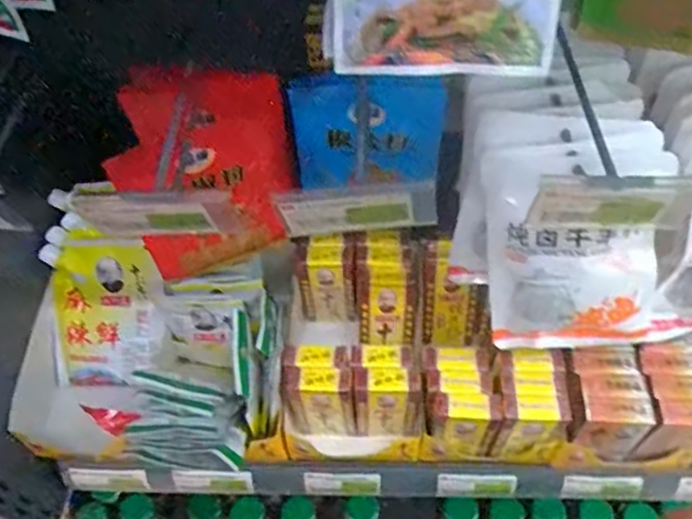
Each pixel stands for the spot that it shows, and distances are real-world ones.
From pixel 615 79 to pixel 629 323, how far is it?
190 millimetres

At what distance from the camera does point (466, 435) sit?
58.7 cm

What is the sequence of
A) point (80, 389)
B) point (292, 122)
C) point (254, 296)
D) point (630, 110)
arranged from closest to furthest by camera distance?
point (630, 110), point (292, 122), point (254, 296), point (80, 389)

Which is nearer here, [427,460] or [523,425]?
[523,425]

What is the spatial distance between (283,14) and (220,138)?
0.351 feet

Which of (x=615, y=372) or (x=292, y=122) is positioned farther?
(x=615, y=372)

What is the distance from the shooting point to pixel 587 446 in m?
0.591

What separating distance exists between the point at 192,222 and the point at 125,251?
0.263 metres

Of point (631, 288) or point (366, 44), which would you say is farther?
point (631, 288)

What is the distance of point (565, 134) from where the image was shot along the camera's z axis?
442 millimetres

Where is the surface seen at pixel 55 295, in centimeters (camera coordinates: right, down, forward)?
(-30.3, 3.7, 66.1)

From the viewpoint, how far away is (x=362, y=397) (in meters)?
0.579

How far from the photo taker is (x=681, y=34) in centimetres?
33.8

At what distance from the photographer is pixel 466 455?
62.1 cm

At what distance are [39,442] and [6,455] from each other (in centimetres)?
3.1

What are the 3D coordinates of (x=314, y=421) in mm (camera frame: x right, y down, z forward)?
(-32, 164, 638)

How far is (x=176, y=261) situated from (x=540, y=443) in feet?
1.270

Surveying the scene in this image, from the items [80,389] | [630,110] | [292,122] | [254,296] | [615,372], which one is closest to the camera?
[630,110]

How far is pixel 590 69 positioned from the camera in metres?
0.480

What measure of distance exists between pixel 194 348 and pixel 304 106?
308mm

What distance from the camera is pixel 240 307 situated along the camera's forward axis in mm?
608

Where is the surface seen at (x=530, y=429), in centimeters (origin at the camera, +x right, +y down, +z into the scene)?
(17.0, 15.7, 57.4)

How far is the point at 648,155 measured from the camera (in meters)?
0.410
